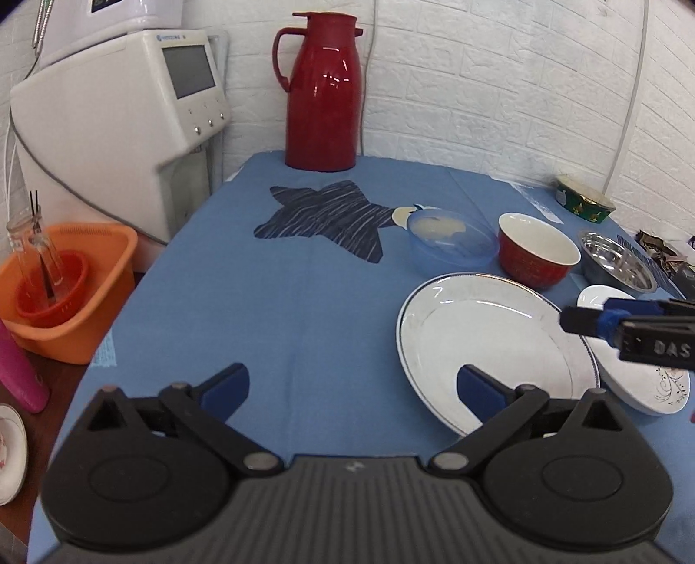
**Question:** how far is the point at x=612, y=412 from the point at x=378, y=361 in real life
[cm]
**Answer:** Just about 18.7 cm.

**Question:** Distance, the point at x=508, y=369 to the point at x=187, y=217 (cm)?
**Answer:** Straight line: 62.6 cm.

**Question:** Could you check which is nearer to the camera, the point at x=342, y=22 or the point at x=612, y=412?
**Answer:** the point at x=612, y=412

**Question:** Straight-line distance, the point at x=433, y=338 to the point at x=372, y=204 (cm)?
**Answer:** roughly 26.4 cm

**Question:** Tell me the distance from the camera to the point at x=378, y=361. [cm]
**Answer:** It's roughly 24.3 cm from the lens.

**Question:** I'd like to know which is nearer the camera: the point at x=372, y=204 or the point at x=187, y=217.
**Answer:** Looks like the point at x=372, y=204.

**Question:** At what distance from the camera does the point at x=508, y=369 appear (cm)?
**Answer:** About 23.8 cm.

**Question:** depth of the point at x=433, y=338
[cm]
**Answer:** The camera is 25.1 cm from the point at x=433, y=338.

